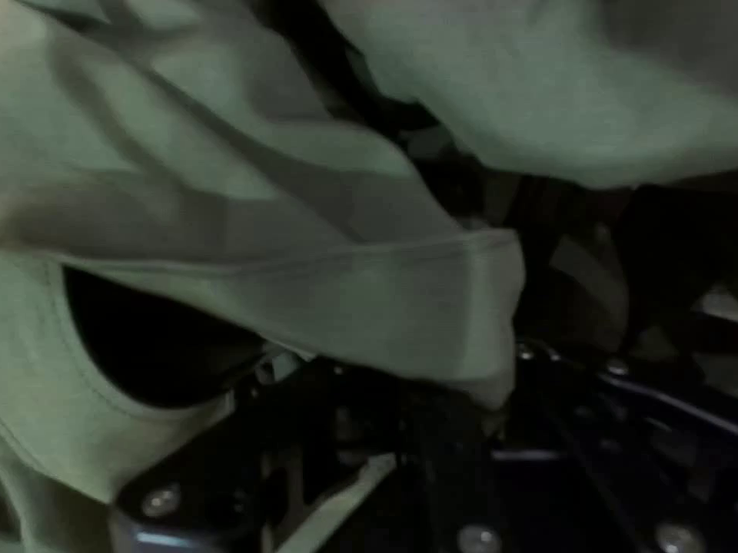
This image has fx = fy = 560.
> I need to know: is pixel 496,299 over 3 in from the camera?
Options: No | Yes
Yes
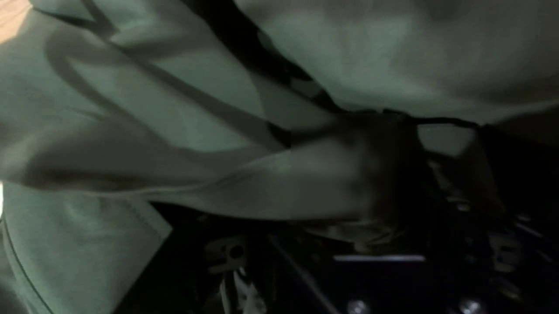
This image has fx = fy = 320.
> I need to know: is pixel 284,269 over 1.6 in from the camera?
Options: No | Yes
Yes
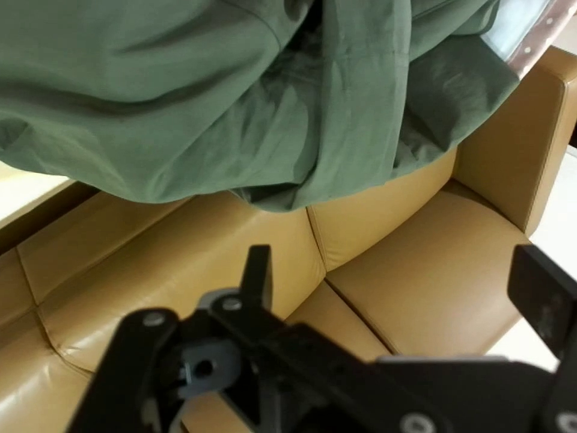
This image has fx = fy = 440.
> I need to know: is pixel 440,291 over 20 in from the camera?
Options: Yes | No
Yes
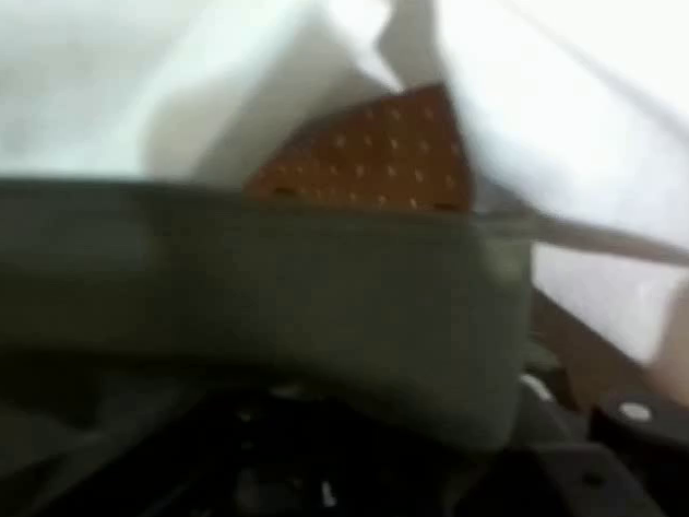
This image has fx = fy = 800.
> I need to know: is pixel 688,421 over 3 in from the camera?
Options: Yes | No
Yes
